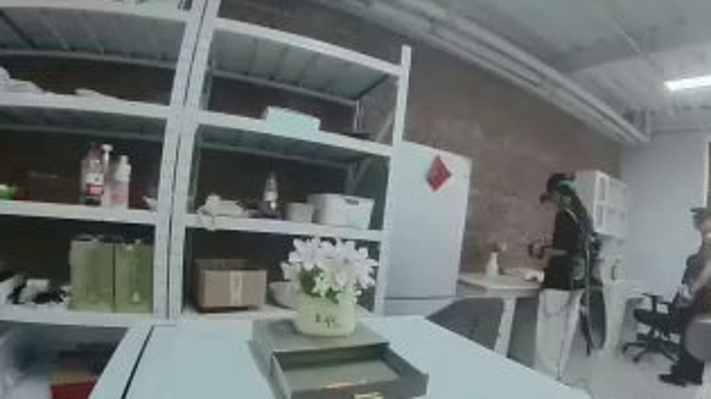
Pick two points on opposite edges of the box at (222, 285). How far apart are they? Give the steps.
Actual size: about 28.8 cm
Endpoints: (197, 285), (265, 285)
Size in the image = 265 - 197 = 68 px
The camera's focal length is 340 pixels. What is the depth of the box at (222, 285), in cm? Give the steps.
Depth = focal length * actual size / size in the image = 340 * 28.8 / 68 = 144.0 cm
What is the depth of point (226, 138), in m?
1.613
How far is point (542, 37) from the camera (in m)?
2.600
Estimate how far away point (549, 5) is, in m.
2.157
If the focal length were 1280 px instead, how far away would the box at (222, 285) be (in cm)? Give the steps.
Depth = focal length * actual size / size in the image = 1280 * 28.8 / 68 = 542.1 cm
